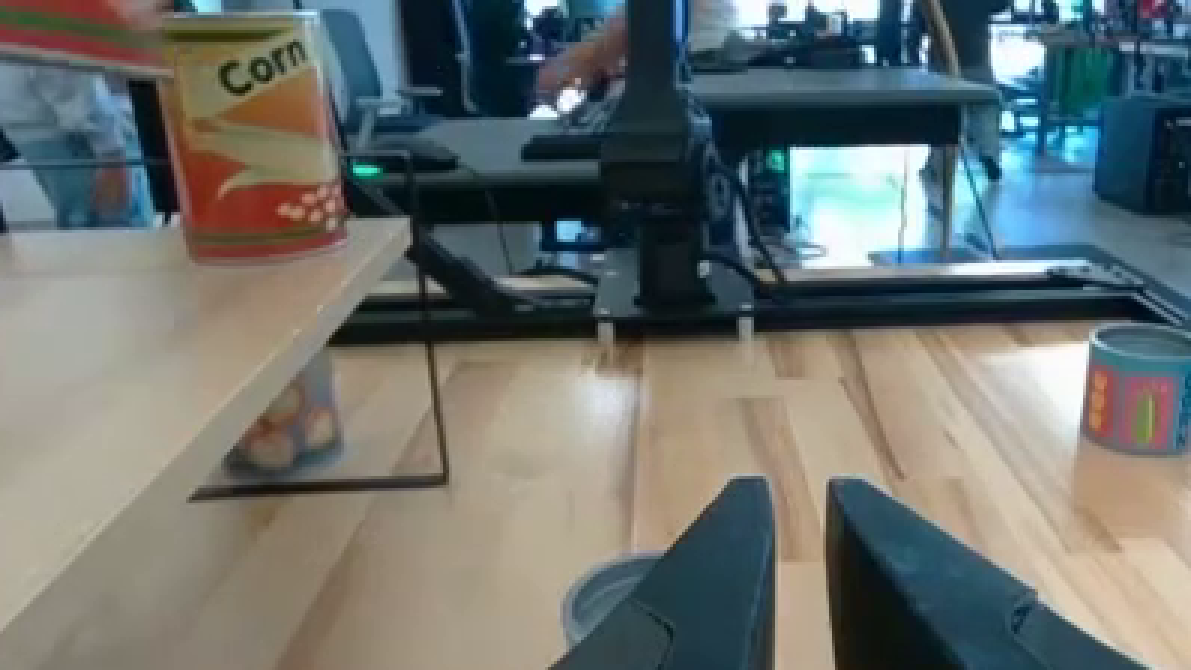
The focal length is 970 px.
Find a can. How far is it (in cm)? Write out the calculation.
Location: (249, 100)
Edge pixels: (236, 17), (267, 257)
Apparent size = √((267 − 236)² + (257 − 17)²) = 242 px
Physical size ≈ 9.6 cm
Depth = focal length × physical size ÷ apparent size = 970 × 9.6 ÷ 242 = 38.5 cm
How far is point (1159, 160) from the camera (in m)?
4.775
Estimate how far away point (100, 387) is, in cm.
27.2
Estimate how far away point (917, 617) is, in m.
0.075
